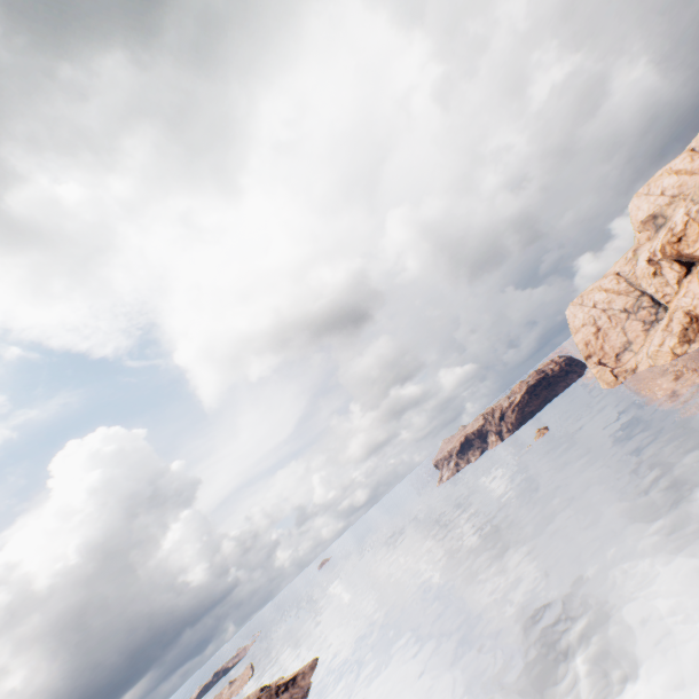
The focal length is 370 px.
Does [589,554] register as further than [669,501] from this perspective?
Yes

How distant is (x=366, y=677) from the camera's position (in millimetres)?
75455

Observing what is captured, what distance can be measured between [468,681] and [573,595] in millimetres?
18674

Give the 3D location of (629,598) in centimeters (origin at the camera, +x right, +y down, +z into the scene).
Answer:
(3174, 2834, 4274)

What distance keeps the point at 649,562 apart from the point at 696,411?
36629mm

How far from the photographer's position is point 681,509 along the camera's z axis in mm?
48735

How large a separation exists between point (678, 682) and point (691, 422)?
159 feet

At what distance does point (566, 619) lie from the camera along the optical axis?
4736 cm

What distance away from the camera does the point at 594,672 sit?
3826 cm

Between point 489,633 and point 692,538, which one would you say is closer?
point 692,538

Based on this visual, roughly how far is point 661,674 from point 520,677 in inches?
684

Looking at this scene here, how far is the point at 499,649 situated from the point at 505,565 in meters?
21.2

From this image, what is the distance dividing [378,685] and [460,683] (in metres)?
24.9

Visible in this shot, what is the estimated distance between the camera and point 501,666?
1931 inches

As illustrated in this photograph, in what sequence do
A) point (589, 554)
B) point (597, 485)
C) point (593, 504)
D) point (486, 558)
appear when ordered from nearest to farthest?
point (589, 554) → point (593, 504) → point (597, 485) → point (486, 558)

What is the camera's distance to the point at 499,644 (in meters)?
53.1

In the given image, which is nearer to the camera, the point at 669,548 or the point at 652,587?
the point at 652,587

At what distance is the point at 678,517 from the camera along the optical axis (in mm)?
47847

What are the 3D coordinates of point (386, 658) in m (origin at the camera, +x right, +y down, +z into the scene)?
(7.45, 63.00, 75.86)

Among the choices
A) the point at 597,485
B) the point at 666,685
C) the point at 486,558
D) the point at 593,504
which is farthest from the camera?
the point at 486,558

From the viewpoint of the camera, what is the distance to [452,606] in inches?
2899

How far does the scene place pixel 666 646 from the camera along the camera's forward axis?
34.9 m

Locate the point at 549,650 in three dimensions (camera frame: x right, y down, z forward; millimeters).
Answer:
(23957, 36197, 45137)
